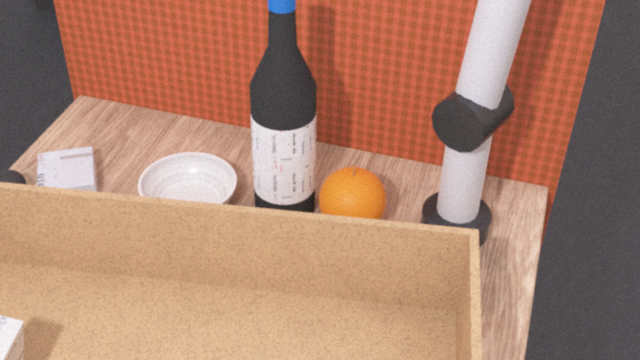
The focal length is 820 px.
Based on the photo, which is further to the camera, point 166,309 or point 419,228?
point 166,309

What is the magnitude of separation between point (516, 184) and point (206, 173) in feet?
1.35

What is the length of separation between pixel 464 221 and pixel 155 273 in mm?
367

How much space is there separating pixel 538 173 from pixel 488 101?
0.25 metres

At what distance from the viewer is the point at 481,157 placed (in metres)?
0.92

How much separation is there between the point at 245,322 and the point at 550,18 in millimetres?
489

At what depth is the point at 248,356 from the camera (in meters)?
0.86

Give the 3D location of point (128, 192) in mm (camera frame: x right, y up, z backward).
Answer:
(-248, -16, -1068)

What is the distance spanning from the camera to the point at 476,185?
948 mm

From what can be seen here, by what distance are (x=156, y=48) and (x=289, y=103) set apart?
12.79 inches

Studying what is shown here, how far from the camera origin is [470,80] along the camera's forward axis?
0.86 metres

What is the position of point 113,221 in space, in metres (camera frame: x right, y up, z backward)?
(-0.224, -0.045, -0.896)

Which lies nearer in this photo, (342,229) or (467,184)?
(342,229)

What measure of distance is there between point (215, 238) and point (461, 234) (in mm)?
263

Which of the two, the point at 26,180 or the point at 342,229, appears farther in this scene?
the point at 26,180

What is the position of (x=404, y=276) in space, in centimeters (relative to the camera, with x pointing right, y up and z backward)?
(9.2, -10.5, -89.2)

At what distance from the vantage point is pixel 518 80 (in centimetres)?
100.7

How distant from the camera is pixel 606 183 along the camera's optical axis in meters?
2.11

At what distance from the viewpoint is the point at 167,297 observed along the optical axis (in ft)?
3.04

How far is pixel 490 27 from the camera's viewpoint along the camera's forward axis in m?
0.81

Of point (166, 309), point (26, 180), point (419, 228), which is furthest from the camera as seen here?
point (26, 180)

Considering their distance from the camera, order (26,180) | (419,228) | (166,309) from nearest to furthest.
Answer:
(419,228)
(166,309)
(26,180)

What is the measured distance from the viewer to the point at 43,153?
1079mm
